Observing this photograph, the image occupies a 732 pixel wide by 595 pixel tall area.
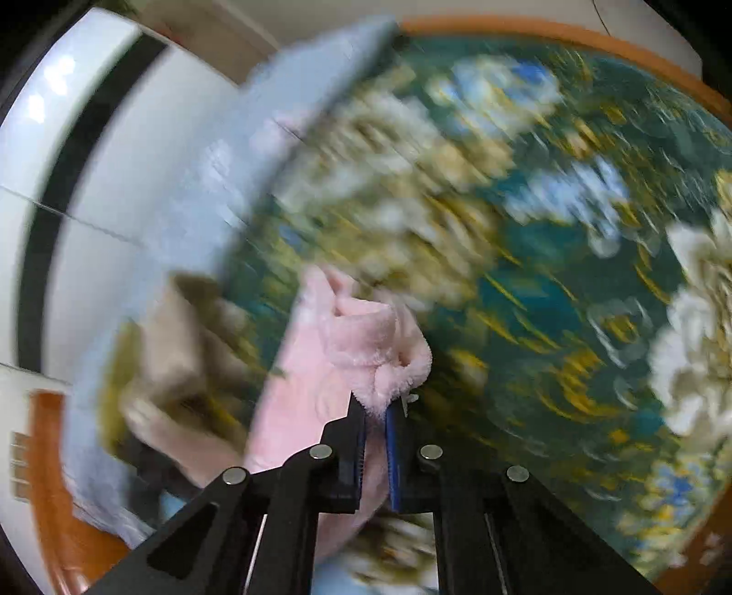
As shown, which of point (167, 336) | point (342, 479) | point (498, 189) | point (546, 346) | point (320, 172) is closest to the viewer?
point (342, 479)

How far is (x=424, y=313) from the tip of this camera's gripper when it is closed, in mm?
150

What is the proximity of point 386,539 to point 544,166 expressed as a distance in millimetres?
423

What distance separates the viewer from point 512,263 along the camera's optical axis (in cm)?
22.8

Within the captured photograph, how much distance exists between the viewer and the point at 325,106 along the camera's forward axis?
0.40 metres

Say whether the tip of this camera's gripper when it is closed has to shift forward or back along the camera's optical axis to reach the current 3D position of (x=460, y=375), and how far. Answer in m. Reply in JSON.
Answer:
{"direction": "forward", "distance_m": 0.105}

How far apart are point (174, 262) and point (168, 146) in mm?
964

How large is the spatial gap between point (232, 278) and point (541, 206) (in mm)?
497

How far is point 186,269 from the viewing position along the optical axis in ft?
1.66

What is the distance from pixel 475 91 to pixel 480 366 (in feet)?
1.24

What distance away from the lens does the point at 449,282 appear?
25.8 cm

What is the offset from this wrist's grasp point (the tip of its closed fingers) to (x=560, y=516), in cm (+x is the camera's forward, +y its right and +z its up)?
(-8.3, 4.8, -1.5)

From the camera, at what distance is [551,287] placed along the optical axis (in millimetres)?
205

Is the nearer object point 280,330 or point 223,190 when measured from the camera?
point 280,330

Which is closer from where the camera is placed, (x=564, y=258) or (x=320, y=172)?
(x=564, y=258)

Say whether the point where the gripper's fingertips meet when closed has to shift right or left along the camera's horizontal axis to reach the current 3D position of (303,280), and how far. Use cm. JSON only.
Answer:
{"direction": "left", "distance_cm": 9.1}

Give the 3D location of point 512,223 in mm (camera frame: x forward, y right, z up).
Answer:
(235, 137, 92)

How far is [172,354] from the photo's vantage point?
315 millimetres

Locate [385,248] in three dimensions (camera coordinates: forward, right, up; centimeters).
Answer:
(30.7, 1.7, 7.9)

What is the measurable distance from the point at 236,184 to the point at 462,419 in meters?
0.54

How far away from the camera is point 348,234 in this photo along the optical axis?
1.127 feet

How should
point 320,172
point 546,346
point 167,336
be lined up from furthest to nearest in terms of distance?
1. point 320,172
2. point 167,336
3. point 546,346

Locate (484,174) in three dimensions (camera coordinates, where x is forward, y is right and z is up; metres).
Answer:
(0.261, 0.125, 0.159)

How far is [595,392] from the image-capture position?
0.17 metres

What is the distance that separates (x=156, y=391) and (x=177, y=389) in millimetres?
32

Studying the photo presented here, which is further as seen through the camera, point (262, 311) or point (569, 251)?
point (262, 311)

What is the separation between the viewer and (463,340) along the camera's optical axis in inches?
9.42
